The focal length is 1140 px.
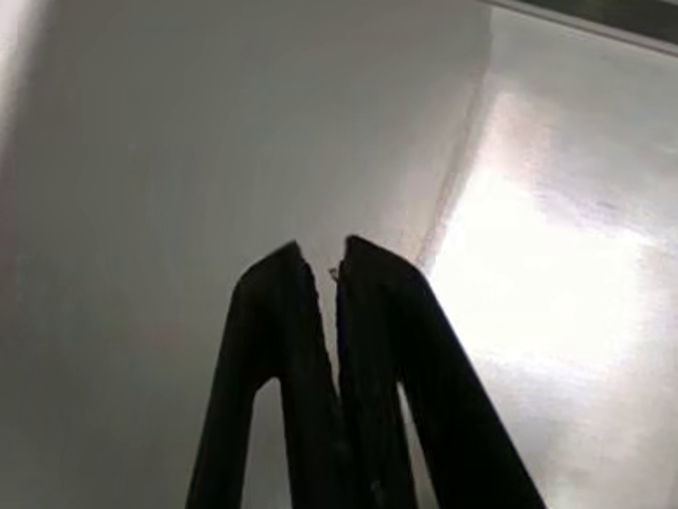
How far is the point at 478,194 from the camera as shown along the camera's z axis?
34.91 inches

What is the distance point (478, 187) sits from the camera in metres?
0.887

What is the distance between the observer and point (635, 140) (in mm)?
885

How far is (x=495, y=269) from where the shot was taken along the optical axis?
88.8 centimetres

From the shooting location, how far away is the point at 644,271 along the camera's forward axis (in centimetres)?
87.8

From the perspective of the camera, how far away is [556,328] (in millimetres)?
883
